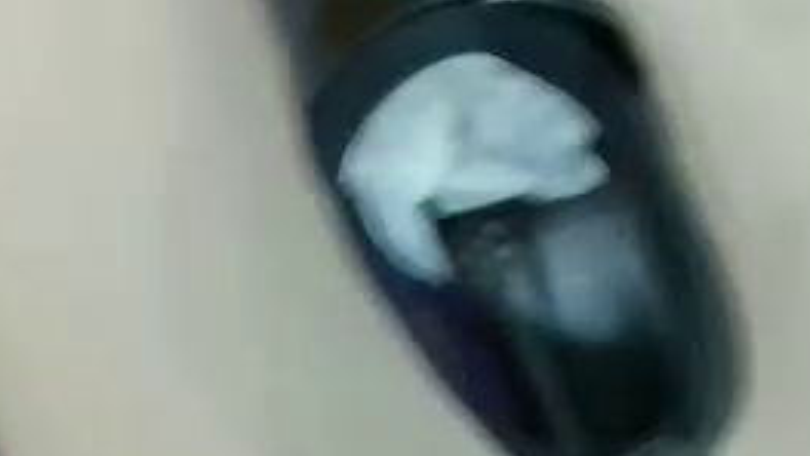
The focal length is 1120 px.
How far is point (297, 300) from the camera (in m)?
0.352
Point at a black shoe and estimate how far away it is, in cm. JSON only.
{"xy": [500, 171], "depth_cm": 29.4}
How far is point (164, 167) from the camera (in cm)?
35.6
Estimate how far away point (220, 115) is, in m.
0.351
